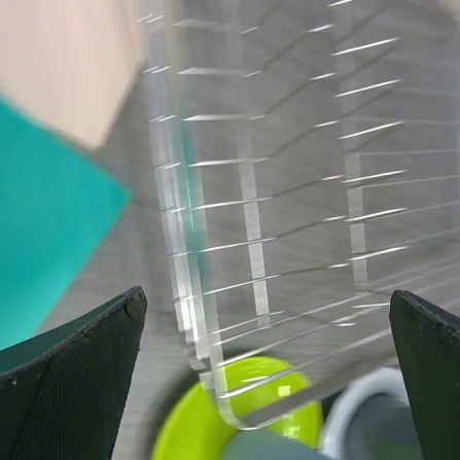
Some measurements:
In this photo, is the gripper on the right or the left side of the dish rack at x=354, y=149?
Left

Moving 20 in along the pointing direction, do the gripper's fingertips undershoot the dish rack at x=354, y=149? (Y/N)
N

